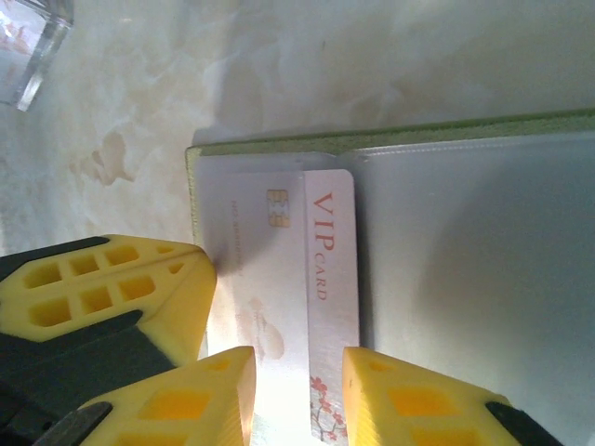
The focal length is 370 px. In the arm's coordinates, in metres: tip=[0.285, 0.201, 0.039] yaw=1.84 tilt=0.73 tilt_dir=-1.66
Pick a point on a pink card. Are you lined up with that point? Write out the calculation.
Pink card: at (325, 270)
Going straight down, the gripper lands at: (344, 333)
Gap right in the image ≈ -0.007 m
Gap up in the image ≈ 0.019 m
Image right, in the arm's axes = (cos(yaw), sin(yaw)) = (cos(1.84), sin(1.84)) = (-0.266, 0.964)
Image up, in the arm's axes = (-sin(yaw), cos(yaw)) = (-0.964, -0.266)
Move = gap right · image right + gap up · image up = -0.007 · (-0.266, 0.964) + 0.019 · (-0.964, -0.266) = (-0.016, -0.012) m
Goal = tip + move = (0.285, 0.201) + (-0.016, -0.012) = (0.269, 0.189) m
Distance to move = √((-0.016)² + (-0.012)²) = 0.02000 m
Lined up (within 0.02 m)? 0.02000 ≥ 0.02, so no
